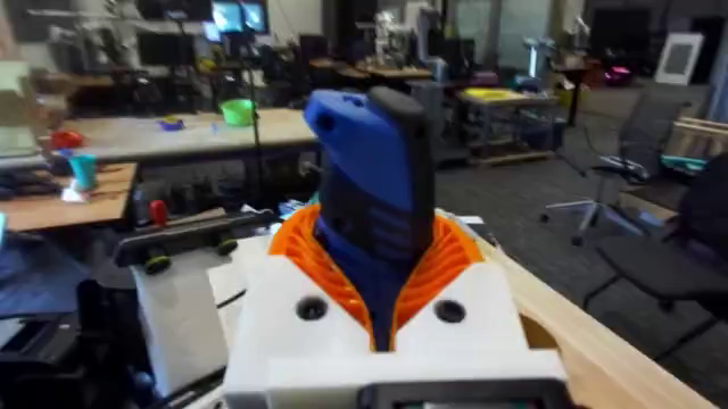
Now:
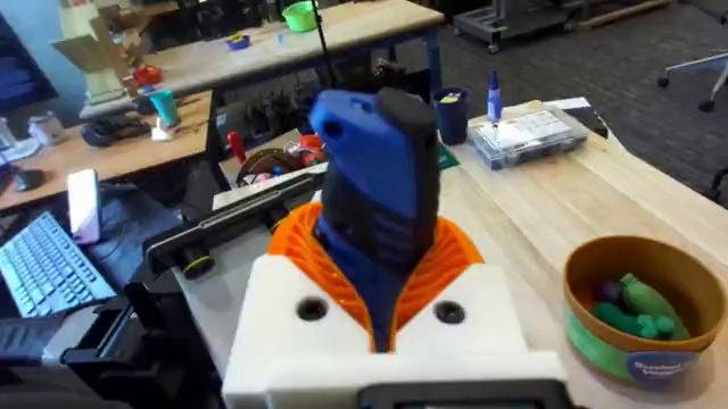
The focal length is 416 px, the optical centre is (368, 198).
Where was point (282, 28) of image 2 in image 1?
[218, 120]
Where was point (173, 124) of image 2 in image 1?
[89, 188]
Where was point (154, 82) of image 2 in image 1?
[72, 146]
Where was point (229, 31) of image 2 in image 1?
[164, 113]
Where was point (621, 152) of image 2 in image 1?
[503, 255]
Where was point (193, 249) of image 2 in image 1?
[157, 249]
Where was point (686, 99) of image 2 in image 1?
[561, 234]
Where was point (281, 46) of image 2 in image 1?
[214, 134]
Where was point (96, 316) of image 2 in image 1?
[21, 326]
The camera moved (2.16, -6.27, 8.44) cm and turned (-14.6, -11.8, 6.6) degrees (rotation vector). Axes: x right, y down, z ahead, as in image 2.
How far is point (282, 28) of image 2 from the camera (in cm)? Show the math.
Match in image 1: (218, 120)
Lens distortion: small
Without the rotation = (218, 120) rotated by (14.6, 11.8, -6.6) degrees = (288, 24)
Parallax in x = 288 - 282 = 6 px, too small to triangulate
Depth by eye ~ 257.7 cm
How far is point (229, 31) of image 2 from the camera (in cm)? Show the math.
Match in image 1: (164, 113)
Lens distortion: small
Without the rotation = (164, 113) rotated by (14.6, 11.8, -6.6) degrees = (236, 26)
Parallax in x = 236 - 229 = 7 px, too small to triangulate
Depth by eye ~ 274.7 cm
